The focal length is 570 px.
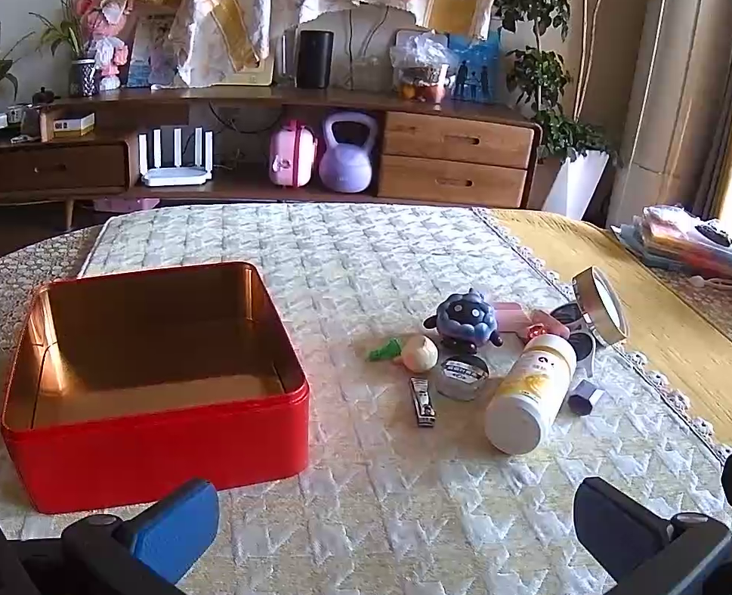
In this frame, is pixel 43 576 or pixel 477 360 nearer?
pixel 43 576

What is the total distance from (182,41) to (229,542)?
6.114ft

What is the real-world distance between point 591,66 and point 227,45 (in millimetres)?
1283

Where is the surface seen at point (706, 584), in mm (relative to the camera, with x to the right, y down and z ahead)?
(53, 43, 67)

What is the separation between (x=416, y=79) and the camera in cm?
181.4

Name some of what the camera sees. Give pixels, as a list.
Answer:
- mirror [599,305]

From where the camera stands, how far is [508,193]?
1.87 m

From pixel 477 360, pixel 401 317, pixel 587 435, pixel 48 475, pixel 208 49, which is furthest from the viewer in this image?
pixel 208 49

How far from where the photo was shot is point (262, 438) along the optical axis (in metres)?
0.31

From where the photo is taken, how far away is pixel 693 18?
4.958 feet

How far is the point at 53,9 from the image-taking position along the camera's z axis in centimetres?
170.4

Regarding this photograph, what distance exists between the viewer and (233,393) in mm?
397

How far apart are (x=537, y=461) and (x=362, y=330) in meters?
0.20

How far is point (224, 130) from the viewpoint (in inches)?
79.56

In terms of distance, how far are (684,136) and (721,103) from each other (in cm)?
21.3

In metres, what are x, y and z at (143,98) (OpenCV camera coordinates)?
(-0.731, -0.663, 1.686)

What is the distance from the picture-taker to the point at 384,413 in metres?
0.39

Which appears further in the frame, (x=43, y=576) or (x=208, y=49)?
(x=208, y=49)
